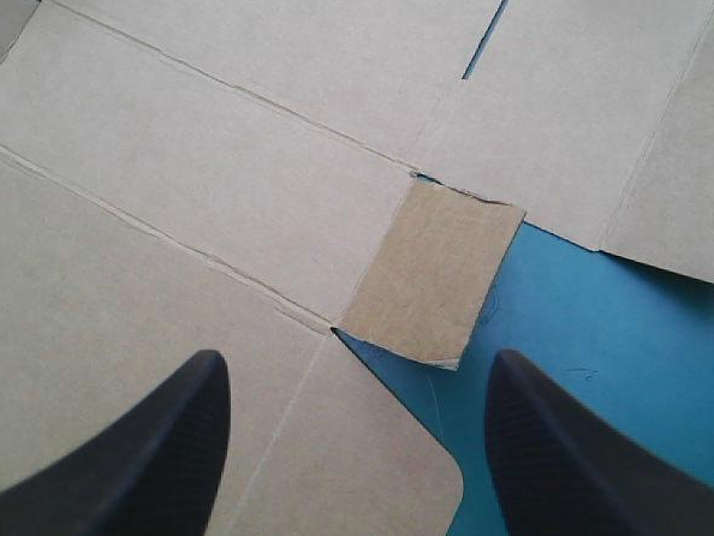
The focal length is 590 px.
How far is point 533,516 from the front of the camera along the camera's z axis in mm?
98

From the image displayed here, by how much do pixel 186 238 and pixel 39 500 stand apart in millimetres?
287

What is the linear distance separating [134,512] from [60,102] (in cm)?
36.4

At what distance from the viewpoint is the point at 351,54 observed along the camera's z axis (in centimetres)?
34.9

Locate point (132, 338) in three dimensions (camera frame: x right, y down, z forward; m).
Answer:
(-0.128, 0.040, 0.343)

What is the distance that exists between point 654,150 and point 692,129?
20 millimetres

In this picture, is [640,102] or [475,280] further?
[640,102]

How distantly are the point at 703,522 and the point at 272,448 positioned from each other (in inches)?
10.91

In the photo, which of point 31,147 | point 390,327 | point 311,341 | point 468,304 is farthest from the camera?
point 31,147

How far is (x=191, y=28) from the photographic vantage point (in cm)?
36.5

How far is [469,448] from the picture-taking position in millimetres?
311

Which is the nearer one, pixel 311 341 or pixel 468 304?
pixel 468 304

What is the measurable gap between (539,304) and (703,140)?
117 mm

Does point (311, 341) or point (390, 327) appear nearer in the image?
point (390, 327)

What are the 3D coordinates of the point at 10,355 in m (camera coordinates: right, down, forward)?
(-0.204, 0.051, 0.352)

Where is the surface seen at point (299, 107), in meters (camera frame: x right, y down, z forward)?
(-0.034, -0.096, 0.349)

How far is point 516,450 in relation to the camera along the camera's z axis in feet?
0.343

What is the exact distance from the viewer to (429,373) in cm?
31.9

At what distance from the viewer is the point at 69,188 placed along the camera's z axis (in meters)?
0.363

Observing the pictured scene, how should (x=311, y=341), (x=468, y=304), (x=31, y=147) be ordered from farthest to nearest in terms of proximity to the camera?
(x=31, y=147), (x=311, y=341), (x=468, y=304)

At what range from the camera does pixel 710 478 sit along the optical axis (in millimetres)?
294

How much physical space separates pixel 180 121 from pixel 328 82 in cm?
9.4

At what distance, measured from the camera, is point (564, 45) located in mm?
334
